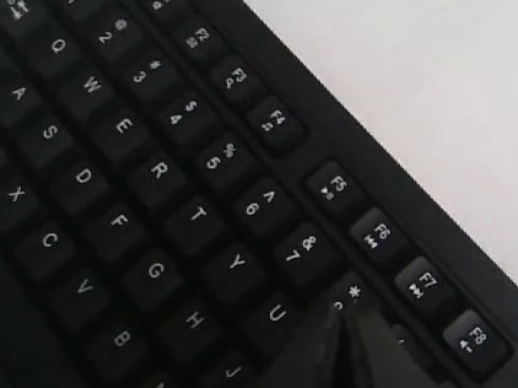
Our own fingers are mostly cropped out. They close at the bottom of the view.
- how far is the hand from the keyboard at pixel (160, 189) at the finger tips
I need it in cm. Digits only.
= 9.0
